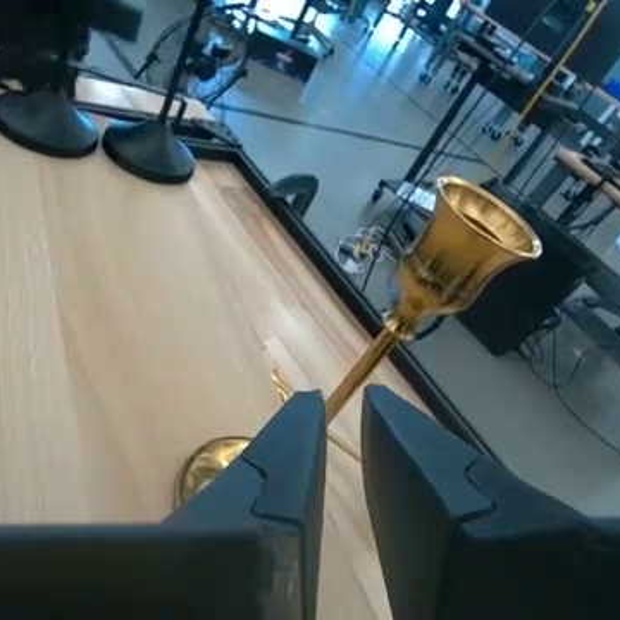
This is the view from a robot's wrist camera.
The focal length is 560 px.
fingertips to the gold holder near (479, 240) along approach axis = 0.05 metres.
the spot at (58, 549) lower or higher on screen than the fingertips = Lower.
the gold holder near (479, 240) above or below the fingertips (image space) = Above.
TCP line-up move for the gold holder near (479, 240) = Right by 0.04 metres and up by 0.02 metres.
